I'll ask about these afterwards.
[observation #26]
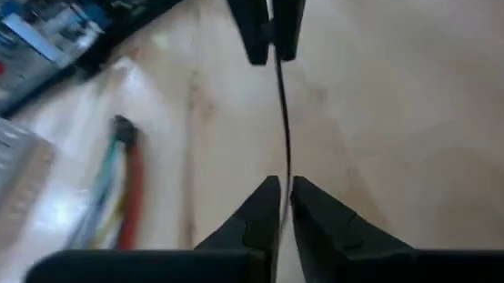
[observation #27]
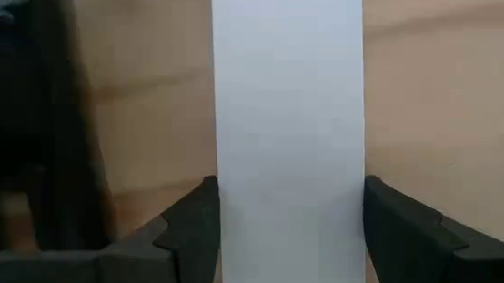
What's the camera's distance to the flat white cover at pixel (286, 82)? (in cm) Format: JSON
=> {"result_cm": 10.6}
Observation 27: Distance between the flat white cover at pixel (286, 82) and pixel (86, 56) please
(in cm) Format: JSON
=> {"result_cm": 9.2}
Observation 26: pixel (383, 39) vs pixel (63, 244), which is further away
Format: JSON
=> {"result": "pixel (63, 244)"}
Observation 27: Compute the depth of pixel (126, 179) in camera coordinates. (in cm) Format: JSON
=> {"result_cm": 13.2}
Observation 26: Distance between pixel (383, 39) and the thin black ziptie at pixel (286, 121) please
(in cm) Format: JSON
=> {"result_cm": 7.8}
